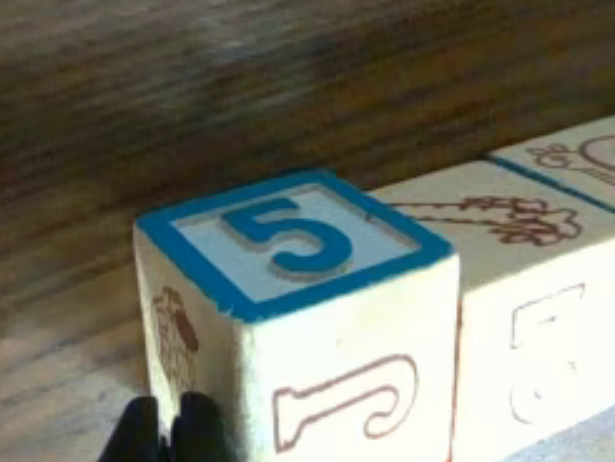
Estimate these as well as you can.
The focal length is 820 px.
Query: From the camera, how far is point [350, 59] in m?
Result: 0.116 meters
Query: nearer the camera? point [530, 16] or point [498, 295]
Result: point [498, 295]
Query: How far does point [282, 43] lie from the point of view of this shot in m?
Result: 0.109 meters
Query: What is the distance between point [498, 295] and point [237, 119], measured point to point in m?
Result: 0.039 meters
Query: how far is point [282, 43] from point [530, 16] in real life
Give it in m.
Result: 0.046 meters
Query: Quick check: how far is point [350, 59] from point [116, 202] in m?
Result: 0.039 meters
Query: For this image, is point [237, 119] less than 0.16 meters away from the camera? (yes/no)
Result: yes
